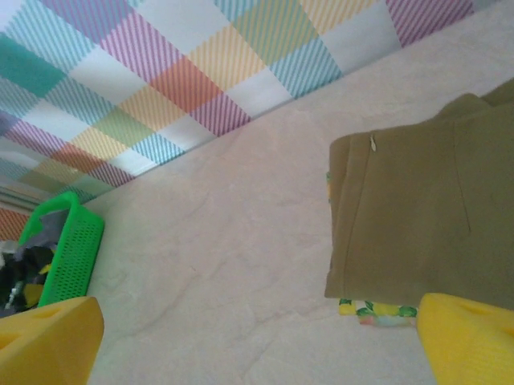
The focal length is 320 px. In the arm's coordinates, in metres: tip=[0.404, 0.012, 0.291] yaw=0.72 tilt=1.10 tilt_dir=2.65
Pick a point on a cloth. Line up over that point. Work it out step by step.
Cloth: pixel (422, 202)
Spot straight below the gripper: (427, 354)
Gap right in the picture ≈ 0.038 m
Gap up in the picture ≈ 0.119 m
Picture right, in the arm's axes = (cos(yaw), sin(yaw)) = (cos(0.72), sin(0.72)) = (0.752, 0.659)
Picture up, in the arm's axes = (-sin(yaw), cos(yaw)) = (-0.659, 0.752)
Move = gap right × picture right + gap up × picture up = 0.038 × (0.752, 0.659) + 0.119 × (-0.659, 0.752) = (-0.050, 0.115) m
Target = tip + move = (0.404, 0.012) + (-0.050, 0.115) = (0.354, 0.127) m
Distance to move = √((-0.050)² + 0.115²) = 0.125 m
Lined up already (within 0.02 m)? 0.125 ≥ 0.02, so no
